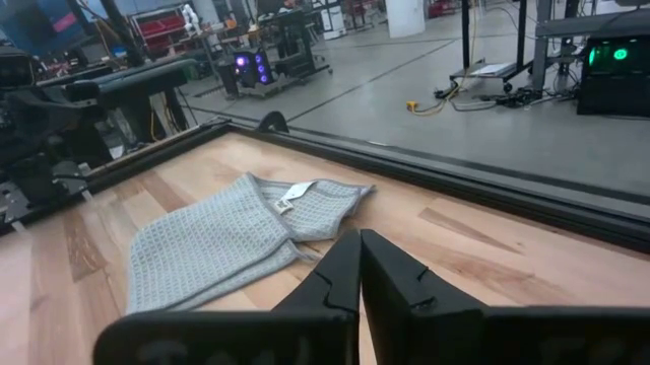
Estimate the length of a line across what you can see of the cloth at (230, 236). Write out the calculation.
Actual size: about 26.6 cm
Edge pixels: (129, 283), (344, 184)
Size in the image = sqrt((344 - 129)^2 + (283 - 184)^2) = 237 px
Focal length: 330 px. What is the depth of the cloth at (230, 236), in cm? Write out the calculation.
Depth = focal length * actual size / size in the image = 330 * 26.6 / 237 = 37.0 cm
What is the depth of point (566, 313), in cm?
3.6
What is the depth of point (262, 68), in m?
4.706
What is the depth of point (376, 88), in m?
3.890
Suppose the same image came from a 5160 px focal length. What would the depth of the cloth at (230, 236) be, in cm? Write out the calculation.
Depth = focal length * actual size / size in the image = 5160 * 26.6 / 237 = 579.1 cm
